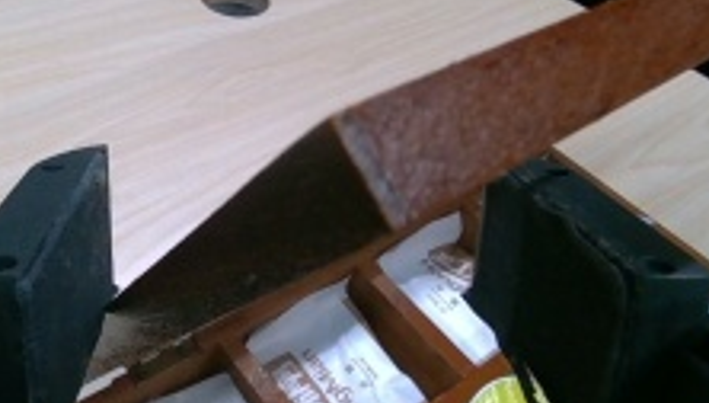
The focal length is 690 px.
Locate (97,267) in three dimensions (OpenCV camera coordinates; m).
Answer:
(-0.035, 0.009, 0.091)

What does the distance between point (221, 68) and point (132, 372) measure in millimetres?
249

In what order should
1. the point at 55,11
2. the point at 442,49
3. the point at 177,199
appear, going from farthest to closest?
the point at 442,49 > the point at 55,11 > the point at 177,199

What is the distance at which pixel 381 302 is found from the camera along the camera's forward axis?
261 millimetres

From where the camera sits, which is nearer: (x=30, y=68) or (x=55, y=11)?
(x=30, y=68)

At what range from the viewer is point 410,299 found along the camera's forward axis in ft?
0.898

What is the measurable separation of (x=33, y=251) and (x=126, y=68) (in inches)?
14.07

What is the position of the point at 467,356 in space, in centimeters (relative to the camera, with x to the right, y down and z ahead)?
(3.9, 5.5, 26.3)

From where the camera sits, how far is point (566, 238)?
0.085m

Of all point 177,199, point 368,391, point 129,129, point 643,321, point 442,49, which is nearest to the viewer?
point 643,321

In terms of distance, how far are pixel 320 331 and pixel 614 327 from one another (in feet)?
0.622

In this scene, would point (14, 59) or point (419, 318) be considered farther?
point (14, 59)

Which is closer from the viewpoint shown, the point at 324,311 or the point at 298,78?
the point at 324,311

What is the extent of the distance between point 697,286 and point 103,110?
1.136 ft

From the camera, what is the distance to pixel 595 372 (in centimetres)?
8.0

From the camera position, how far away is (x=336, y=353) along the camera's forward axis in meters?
0.255

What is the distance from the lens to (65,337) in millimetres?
78

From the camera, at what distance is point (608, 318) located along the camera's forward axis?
78mm

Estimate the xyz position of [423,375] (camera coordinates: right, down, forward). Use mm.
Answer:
(23, 61, 256)

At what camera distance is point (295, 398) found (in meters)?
0.239

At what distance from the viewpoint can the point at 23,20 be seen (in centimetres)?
41.1

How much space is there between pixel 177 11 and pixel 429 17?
18.7 cm

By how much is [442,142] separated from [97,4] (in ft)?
1.462
